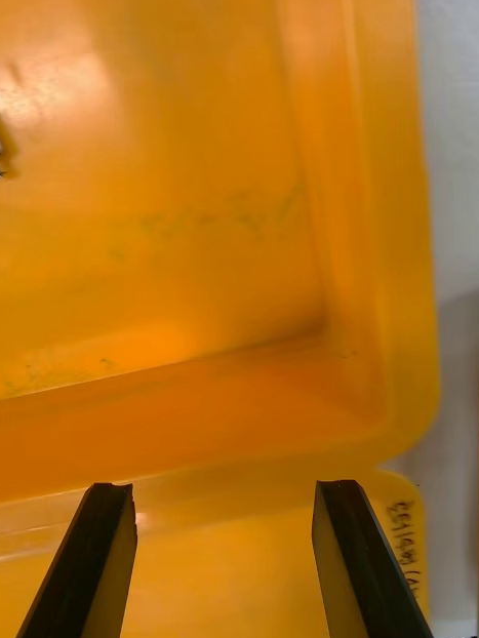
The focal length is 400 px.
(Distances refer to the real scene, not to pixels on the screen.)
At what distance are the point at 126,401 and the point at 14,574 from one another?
175 millimetres

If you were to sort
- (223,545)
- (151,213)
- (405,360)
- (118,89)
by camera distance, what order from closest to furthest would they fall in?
(405,360)
(118,89)
(151,213)
(223,545)

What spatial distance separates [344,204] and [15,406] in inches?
7.12

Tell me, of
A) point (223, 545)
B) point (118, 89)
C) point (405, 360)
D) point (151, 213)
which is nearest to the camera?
point (405, 360)

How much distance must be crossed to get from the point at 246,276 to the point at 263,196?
0.116 feet

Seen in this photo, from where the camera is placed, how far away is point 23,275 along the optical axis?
175 millimetres

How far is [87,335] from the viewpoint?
0.620 ft

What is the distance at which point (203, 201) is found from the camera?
164mm

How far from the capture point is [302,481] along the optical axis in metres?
0.143

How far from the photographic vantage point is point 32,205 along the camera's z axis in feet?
0.532

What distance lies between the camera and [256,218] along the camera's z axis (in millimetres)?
168

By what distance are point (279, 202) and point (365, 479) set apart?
0.110 metres

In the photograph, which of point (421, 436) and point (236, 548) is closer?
point (421, 436)

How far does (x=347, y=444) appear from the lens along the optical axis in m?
0.135

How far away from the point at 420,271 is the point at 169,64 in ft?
0.375

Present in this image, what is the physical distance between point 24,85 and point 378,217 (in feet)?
0.449

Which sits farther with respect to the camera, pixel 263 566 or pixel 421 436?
pixel 263 566

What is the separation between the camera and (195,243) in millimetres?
172

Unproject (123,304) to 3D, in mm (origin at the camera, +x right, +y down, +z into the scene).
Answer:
(-53, -7, 183)

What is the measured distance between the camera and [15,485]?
0.490ft

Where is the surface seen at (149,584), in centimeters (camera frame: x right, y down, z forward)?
(-6.0, 17.5, 26.7)

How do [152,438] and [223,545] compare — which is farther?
[223,545]

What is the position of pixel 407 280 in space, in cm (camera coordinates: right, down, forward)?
(4.6, -1.1, 11.1)
